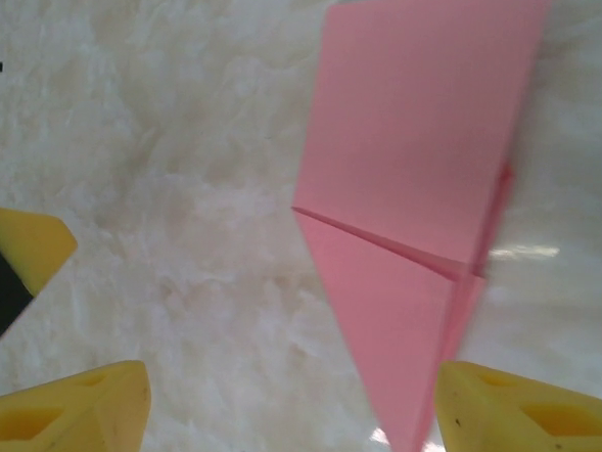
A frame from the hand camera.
How far off is the point at <419, 308> from whoever took this picture?
[a] 83 centimetres [b] 28 centimetres [c] 17 centimetres [d] 49 centimetres
[c] 17 centimetres

How far off is the point at <331, 143> from whoever took this picture?
[a] 19 centimetres [b] 12 centimetres
[a] 19 centimetres

How far off is the point at <573, 388> from whoever took this picture?
[a] 32 centimetres [b] 21 centimetres [c] 14 centimetres [d] 48 centimetres
[c] 14 centimetres

How far off is the point at <449, 395> from whoever took this picture?
[a] 9 centimetres [b] 18 centimetres
[a] 9 centimetres

How far off is the point at <193, 165> from whoever took this picture?
[a] 45 centimetres [b] 24 centimetres [c] 13 centimetres
[b] 24 centimetres

How far off is the point at <103, 254> from whoever took this picture?
[a] 21 centimetres [b] 29 centimetres
[b] 29 centimetres

